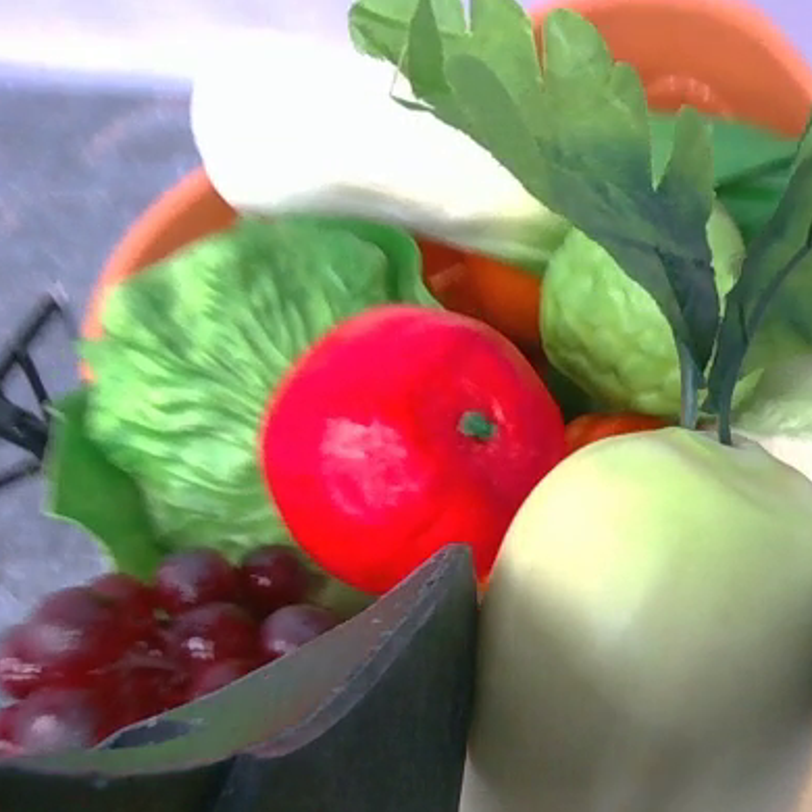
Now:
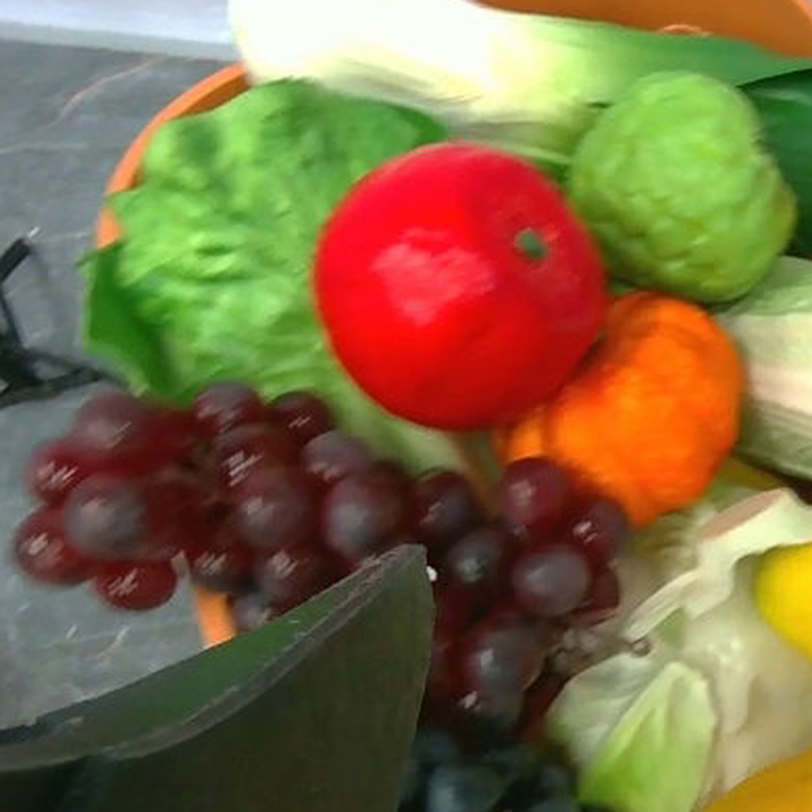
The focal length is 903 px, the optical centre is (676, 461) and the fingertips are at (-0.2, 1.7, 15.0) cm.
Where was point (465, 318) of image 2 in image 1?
[407, 514]
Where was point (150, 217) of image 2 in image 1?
[115, 371]
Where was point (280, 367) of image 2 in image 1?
[251, 516]
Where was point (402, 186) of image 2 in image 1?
[342, 368]
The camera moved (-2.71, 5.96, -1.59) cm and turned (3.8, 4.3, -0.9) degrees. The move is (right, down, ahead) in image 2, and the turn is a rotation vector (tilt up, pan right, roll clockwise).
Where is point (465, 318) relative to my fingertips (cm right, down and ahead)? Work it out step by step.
Match in image 1: (407, 514)
Lens distortion: small
Corrected for the turn = (407, 514) rotated by (-3.8, -4.3, 0.9) degrees = (328, 572)
Shift in y = 572 - 318 = 254 px
Pixels from centre = 572 - 461 = 111 px
Depth = (focal length * move down - pixels from centre * move ahead) / shift = (903 * 5.96 - 111 * (-1.59)) / 254 = (5381.88 - (-176.49)) / 254 = 5558.37 / 254 = 21.9 cm
Right of the camera = (x - centre x) * depth / focal length = (465 - 676) * 21.9 / 903 = -5.1 cm
Down from the camera = (y - centre y) * depth / focal length = (318 - 461) * 21.9 / 903 = -3.5 cm
Offset = (right, down, depth) - fingertips = (-5.1, -3.5, 21.9) - (-0.2, 1.7, 15.0) = (-4.9, -5.2, 6.9) cm
If I closed now, would that point be between the fingertips? no
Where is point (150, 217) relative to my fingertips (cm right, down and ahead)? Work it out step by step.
Match in image 1: (115, 371)
Lens distortion: small
Corrected for the turn = (115, 371) rotated by (-3.8, -4.3, 0.9) degrees = (20, 418)
Shift in y = 418 - 217 = 201 px
Pixels from centre = 418 - 461 = -43 px
Depth = (focal length * move down - pixels from centre * move ahead) / shift = (903 * 5.96 - (-43) * (-1.59)) / 201 = (5381.88 - 68.37) / 201 = 5313.51 / 201 = 26.4 cm
Right of the camera = (x - centre x) * depth / focal length = (150 - 676) * 26.4 / 903 = -15.4 cm
Down from the camera = (y - centre y) * depth / focal length = (217 - 461) * 26.4 / 903 = -7.1 cm
Offset = (right, down, depth) - fingertips = (-15.4, -7.1, 26.4) - (-0.2, 1.7, 15.0) = (-15.2, -8.8, 11.4) cm
If I closed now, would that point be between the fingertips? no
